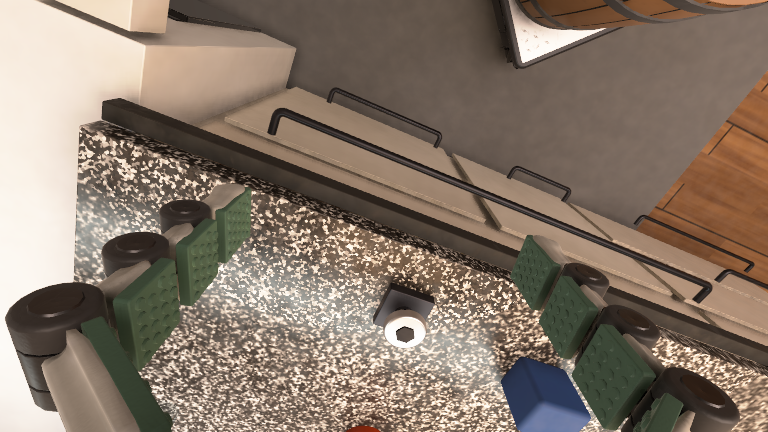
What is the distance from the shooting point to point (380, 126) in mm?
1206

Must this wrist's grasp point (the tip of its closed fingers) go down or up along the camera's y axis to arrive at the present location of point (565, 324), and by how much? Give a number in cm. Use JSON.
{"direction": "down", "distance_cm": 2.8}

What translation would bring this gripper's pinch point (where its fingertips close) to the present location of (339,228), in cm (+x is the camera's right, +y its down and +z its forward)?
(-6.2, 0.9, 31.6)

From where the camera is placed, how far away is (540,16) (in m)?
0.93

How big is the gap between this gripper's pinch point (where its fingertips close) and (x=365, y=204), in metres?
0.34

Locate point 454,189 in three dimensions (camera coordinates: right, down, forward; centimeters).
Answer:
(17.9, -6.7, 88.0)

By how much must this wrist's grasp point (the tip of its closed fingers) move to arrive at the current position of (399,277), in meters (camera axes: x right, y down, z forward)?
(0.020, 0.081, 0.351)

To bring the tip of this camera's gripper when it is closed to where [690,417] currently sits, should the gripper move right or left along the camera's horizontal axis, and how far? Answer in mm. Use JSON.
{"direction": "right", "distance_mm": 65}

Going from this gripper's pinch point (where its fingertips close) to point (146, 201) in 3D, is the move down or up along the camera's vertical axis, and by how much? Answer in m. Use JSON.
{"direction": "up", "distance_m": 0.026}

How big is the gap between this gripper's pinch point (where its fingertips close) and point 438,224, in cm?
37.7

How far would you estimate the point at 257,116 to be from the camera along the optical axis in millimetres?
752

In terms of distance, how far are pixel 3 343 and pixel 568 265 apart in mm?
971

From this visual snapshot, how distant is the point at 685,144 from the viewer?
135.0cm

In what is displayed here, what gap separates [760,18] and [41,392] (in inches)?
73.37

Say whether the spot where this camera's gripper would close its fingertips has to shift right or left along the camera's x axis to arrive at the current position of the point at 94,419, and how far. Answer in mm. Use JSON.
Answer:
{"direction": "left", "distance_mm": 50}

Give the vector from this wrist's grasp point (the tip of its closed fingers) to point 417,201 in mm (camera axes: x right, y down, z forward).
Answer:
(65, -37, 542)

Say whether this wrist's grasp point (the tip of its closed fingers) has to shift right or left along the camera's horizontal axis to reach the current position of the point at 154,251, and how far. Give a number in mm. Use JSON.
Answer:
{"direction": "left", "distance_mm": 62}

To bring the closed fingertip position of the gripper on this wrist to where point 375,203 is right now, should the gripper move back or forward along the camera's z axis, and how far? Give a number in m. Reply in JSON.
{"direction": "forward", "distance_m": 0.342}

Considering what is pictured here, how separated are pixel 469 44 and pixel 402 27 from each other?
0.24 meters

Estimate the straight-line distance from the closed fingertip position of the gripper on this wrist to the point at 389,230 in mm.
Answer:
344
